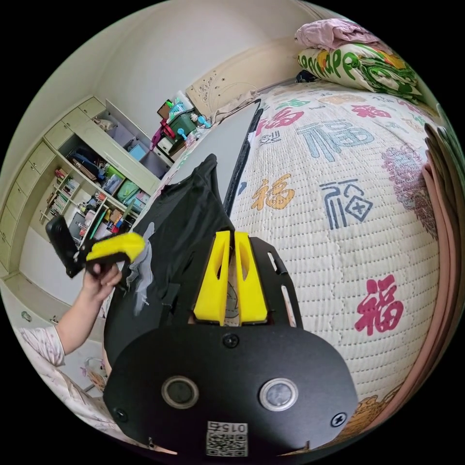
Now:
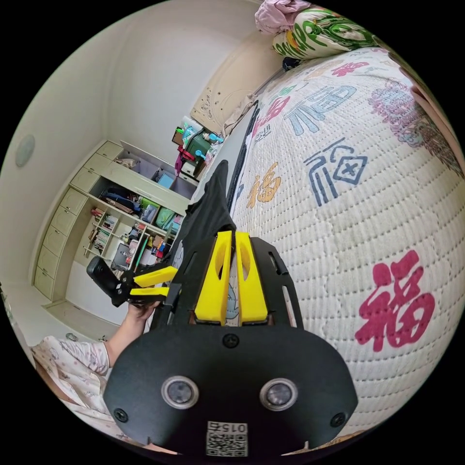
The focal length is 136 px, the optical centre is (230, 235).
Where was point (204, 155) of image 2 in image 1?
[186, 135]
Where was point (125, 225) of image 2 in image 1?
[84, 193]
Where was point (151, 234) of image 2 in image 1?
[110, 207]
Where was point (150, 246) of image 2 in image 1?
[107, 220]
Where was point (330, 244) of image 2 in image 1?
[336, 260]
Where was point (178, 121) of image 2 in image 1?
[171, 94]
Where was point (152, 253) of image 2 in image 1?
[108, 228]
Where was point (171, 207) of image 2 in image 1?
[137, 182]
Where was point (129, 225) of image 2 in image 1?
[88, 194]
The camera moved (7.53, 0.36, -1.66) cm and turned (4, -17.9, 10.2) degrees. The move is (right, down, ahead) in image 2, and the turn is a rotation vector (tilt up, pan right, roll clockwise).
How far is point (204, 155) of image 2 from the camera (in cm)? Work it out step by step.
Same point in image 1: (186, 135)
Lens distortion: too large to triangulate
Estimated depth: about 219.8 cm
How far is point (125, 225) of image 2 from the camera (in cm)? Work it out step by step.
Same point in image 1: (84, 193)
Lens distortion: too large to triangulate
Estimated depth: about 291.7 cm
